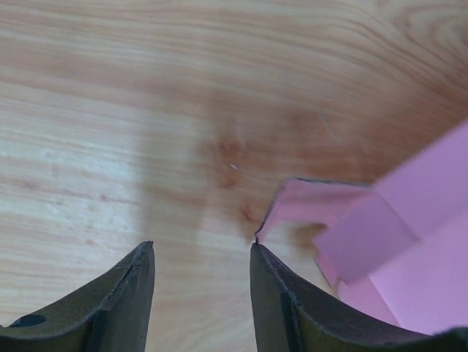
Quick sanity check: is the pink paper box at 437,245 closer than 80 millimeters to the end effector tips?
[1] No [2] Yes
[1] No
